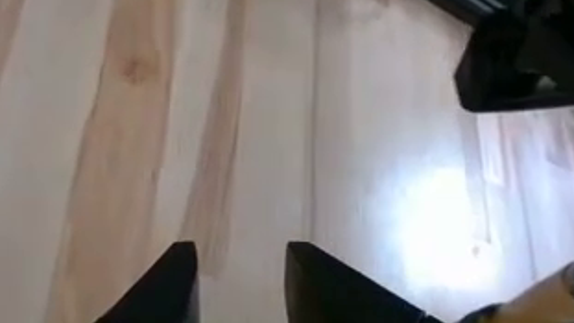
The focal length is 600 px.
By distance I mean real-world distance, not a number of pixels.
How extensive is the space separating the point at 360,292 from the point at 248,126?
0.877ft

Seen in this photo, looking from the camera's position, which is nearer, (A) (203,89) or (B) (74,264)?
(B) (74,264)

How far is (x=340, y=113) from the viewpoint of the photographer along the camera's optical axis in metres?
0.40

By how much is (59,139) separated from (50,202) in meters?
0.03

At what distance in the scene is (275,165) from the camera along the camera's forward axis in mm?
351

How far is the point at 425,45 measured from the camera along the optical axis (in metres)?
0.49

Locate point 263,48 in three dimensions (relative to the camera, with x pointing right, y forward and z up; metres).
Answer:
(-0.016, 0.378, 0.070)

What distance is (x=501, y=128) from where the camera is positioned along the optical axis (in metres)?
0.52

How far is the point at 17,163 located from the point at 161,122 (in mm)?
81

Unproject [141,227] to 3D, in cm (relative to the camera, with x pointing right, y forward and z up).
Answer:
(-7.0, 28.1, -3.2)

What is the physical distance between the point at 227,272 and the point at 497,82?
5.97 inches

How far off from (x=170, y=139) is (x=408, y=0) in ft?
0.90

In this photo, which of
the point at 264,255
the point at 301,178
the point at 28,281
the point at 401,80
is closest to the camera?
the point at 28,281

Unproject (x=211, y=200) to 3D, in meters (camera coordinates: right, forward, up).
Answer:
(-0.040, 0.313, -0.020)

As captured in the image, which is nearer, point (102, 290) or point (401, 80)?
point (102, 290)

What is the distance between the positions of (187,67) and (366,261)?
6.12 inches

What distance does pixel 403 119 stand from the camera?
0.44 meters

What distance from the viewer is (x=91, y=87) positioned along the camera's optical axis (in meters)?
0.29

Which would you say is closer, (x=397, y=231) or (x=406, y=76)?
(x=397, y=231)

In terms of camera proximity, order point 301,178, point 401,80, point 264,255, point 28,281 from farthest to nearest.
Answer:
point 401,80 > point 301,178 > point 264,255 > point 28,281

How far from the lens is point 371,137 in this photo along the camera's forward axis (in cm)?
41.3

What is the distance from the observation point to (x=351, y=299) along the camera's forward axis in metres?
0.08

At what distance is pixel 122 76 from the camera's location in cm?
30.5
